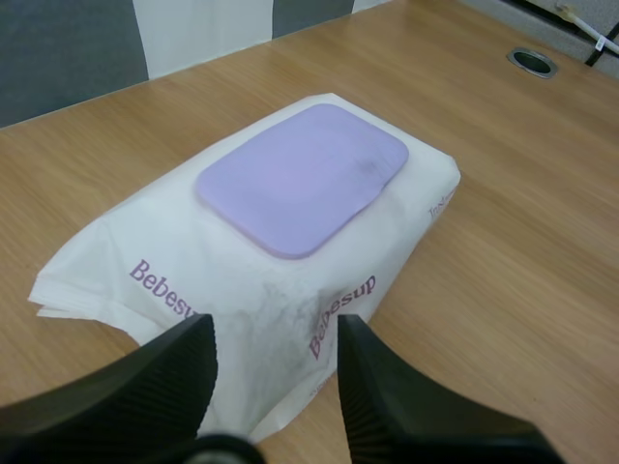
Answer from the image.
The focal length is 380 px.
Q1. Tell me the distance between the camera and the point at (x=78, y=360).
(A) 4.5 in
(B) 7.3 in
A1. (B)

Q2. Guess how far the point at (x=87, y=288) is from the lens.
(A) 11.3 in
(B) 20.0 in
(C) 6.4 in
A2. (C)

Q3. What's the camera depth reading for the point at (x=515, y=71)?
(A) 2.4 in
(B) 9.9 in
(C) 20.0 in
(D) 4.9 in
A3. (C)

Q4. I'd like the distance from the camera to the point at (x=436, y=17).
(A) 22.2 in
(B) 14.6 in
(C) 33.6 in
(D) 50.9 in
A4. (A)

Q5. So how far is the point at (x=379, y=432) from the point at (x=436, y=17)?
(A) 25.1 in
(B) 16.5 in
A5. (A)

